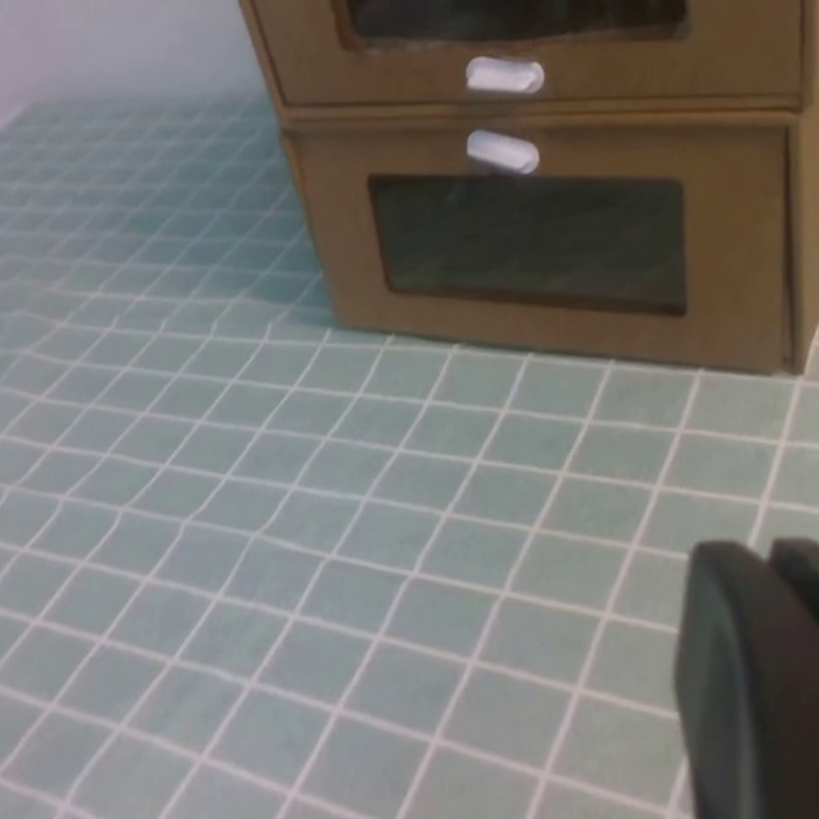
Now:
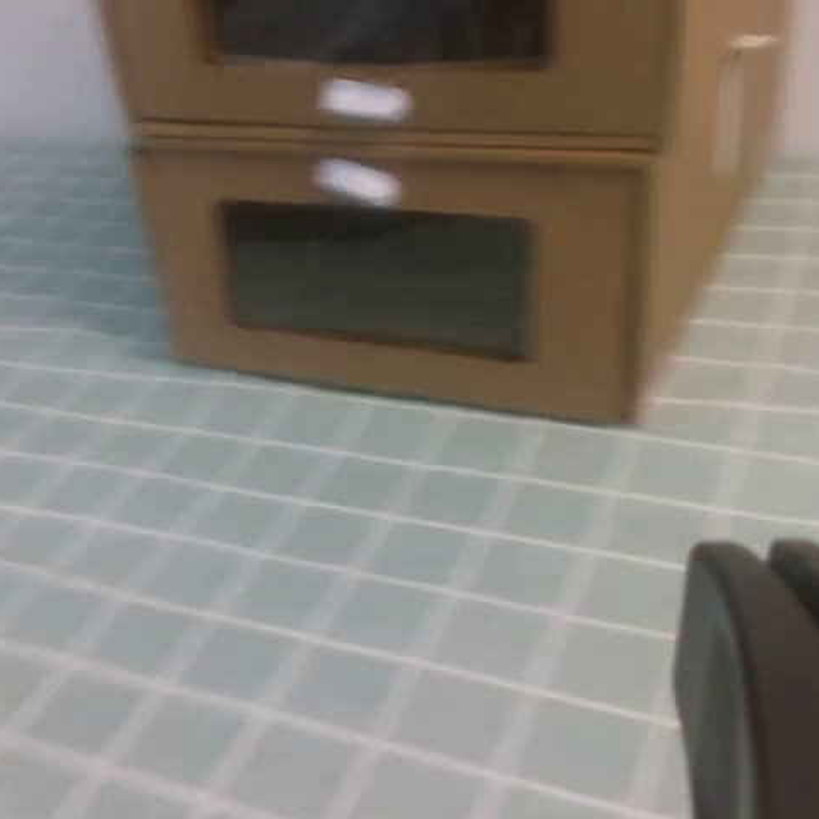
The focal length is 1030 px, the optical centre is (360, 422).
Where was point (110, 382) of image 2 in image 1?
[281, 350]
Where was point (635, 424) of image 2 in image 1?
[795, 371]
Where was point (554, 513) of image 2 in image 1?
[718, 464]
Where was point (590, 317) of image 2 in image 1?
[748, 274]
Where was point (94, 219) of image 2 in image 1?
[241, 182]
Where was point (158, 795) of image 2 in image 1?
[382, 735]
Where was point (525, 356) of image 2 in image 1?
[680, 310]
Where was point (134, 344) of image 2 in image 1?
[297, 310]
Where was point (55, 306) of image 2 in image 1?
[219, 276]
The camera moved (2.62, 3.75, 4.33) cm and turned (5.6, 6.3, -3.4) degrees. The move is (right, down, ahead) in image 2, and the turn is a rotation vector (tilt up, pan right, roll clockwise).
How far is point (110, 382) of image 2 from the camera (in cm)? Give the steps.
In image 1: (281, 350)
Lens distortion: small
Without the rotation = (281, 350) rotated by (-5.6, -6.3, 3.4) degrees = (167, 443)
Parallax in y = 443 - 382 = 61 px
Pixels from centre = 443 - 422 = 21 px
Depth = (focal length * move down - pixels from centre * move ahead) / parallax = (1030 * 3.75 - 21 * 4.33) / 61 = (3862.5 - 90.93) / 61 = 3771.57 / 61 = 61.8 cm
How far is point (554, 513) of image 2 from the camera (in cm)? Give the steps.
In image 1: (718, 464)
Lens distortion: small
Without the rotation = (718, 464) rotated by (-5.6, -6.3, 3.4) degrees = (592, 580)
Parallax in y = 580 - 513 = 67 px
Pixels from centre = 580 - 422 = 158 px
Depth = (focal length * move down - pixels from centre * move ahead) / parallax = (1030 * 3.75 - 158 * 4.33) / 67 = (3862.5 - 684.14) / 67 = 3178.36 / 67 = 47.4 cm
